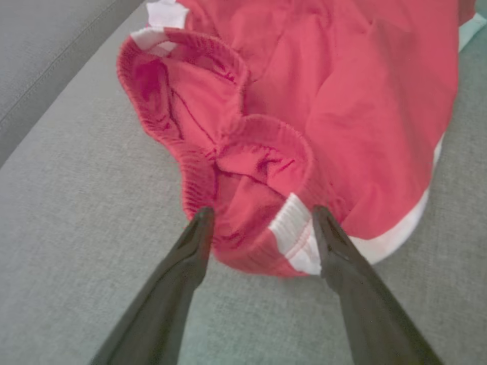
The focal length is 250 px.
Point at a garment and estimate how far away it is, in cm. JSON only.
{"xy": [292, 94], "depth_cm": 16.3}
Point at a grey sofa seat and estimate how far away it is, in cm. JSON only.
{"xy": [71, 227], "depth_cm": 16.3}
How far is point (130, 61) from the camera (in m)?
0.153
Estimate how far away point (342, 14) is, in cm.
16.7
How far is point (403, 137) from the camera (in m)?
0.124
